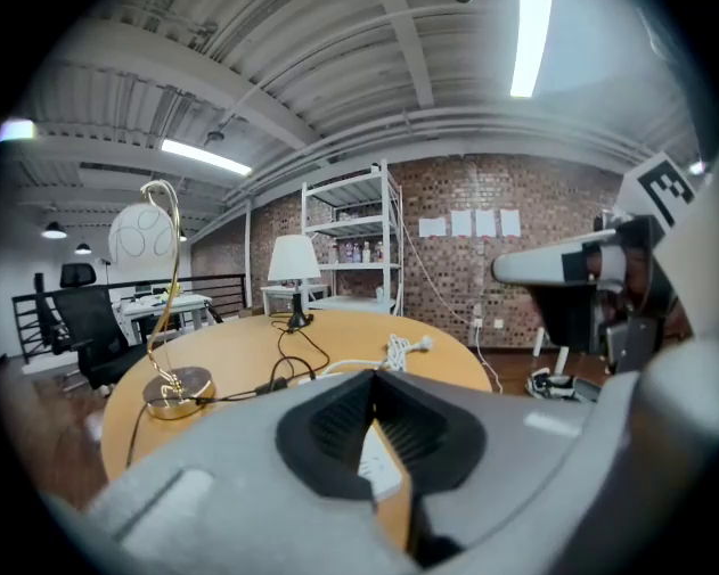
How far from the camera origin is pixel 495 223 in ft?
4.610

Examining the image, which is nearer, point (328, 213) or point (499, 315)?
point (499, 315)

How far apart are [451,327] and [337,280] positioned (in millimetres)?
1474

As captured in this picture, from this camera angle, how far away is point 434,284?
1.726m

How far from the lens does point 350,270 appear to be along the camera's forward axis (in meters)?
2.119

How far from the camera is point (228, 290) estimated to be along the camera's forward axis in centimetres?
303.1

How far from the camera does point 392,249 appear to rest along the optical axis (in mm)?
1854

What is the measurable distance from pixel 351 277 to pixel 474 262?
4.623 feet

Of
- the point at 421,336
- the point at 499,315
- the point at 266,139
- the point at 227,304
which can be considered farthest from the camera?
the point at 227,304

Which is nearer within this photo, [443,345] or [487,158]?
[443,345]

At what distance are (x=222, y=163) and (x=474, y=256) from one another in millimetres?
2928

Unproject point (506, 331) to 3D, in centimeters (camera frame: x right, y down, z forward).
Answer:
(156.0, 47.7, 144.6)

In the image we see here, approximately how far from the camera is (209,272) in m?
3.753

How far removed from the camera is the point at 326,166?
6.892 ft

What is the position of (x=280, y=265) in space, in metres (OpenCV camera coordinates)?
(-0.277, -0.076, 0.569)

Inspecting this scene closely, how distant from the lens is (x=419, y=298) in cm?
180.2

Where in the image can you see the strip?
(376, 459)

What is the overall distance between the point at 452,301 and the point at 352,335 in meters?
1.493
